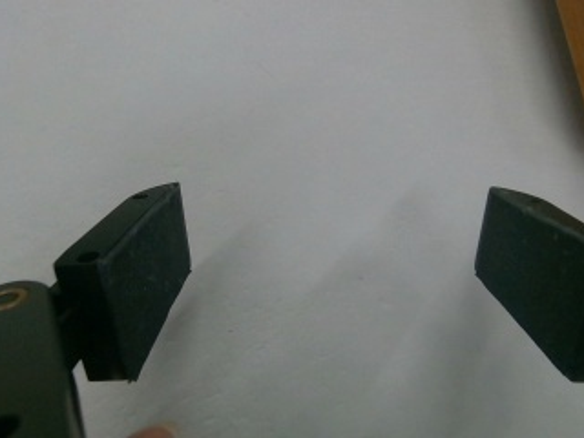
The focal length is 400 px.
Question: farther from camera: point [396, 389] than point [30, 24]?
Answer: No.

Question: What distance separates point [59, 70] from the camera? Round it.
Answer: 0.15 metres.

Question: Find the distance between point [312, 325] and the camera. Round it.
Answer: 0.11 metres.

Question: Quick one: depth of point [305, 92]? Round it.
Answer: 0.15 metres.

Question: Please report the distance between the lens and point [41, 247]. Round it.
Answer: 0.12 metres.

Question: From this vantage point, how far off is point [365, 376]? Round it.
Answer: 0.10 metres.

